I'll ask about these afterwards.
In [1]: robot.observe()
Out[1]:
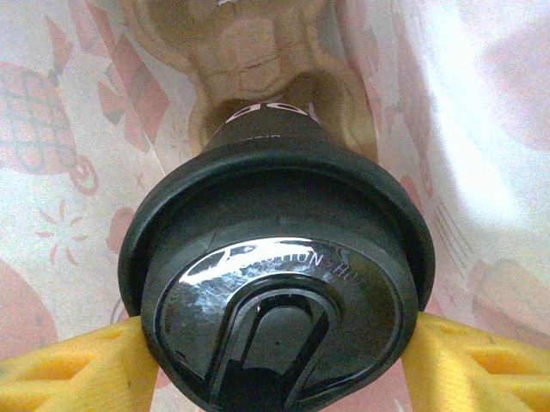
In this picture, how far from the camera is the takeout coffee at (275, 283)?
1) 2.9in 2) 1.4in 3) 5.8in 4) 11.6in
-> 1)
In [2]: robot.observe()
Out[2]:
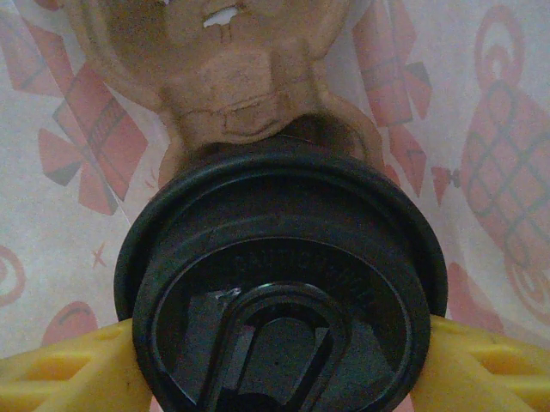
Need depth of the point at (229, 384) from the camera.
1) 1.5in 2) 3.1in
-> 2)
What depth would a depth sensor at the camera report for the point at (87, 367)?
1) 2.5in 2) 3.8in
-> 1)
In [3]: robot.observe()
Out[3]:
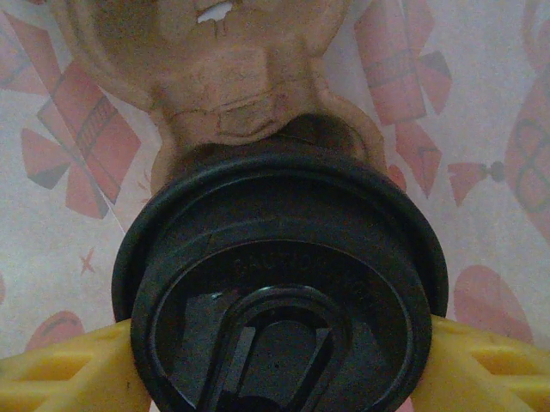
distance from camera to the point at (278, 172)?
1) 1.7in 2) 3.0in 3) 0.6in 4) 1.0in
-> 2)
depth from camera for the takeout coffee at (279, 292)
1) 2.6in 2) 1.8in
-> 1)
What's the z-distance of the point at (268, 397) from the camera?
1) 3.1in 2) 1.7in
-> 1)
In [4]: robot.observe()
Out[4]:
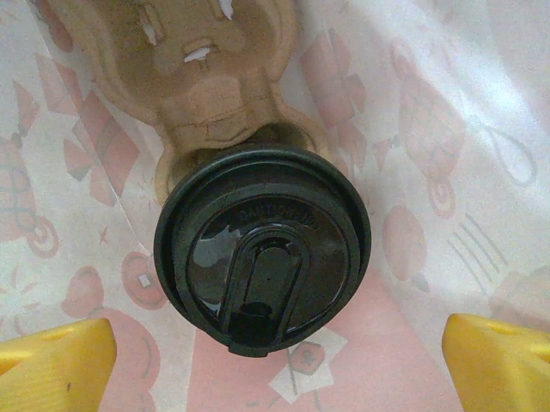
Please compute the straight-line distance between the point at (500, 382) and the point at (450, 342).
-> 0.8in
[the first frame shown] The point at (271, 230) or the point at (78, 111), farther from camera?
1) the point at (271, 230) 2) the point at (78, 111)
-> 2)
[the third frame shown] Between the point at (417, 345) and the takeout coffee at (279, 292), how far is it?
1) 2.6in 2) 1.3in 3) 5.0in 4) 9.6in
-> 2)
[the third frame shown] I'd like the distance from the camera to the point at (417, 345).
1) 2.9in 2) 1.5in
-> 1)
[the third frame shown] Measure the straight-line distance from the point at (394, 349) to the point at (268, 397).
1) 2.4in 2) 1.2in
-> 2)
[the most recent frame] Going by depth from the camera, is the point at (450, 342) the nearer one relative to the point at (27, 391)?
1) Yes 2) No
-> 2)
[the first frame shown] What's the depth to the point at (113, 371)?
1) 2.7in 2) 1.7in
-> 1)
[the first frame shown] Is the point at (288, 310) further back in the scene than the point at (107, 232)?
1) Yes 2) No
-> 2)
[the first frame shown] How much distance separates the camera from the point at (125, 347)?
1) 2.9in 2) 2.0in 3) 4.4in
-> 1)
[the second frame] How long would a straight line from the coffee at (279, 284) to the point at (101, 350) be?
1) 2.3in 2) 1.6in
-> 2)
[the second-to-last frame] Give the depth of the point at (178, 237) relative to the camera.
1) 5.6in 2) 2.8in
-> 2)
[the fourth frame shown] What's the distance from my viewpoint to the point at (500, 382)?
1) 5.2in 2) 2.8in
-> 2)
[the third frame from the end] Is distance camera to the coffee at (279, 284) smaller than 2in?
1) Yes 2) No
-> 2)
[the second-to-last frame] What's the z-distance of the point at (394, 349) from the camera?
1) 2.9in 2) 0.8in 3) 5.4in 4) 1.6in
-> 1)
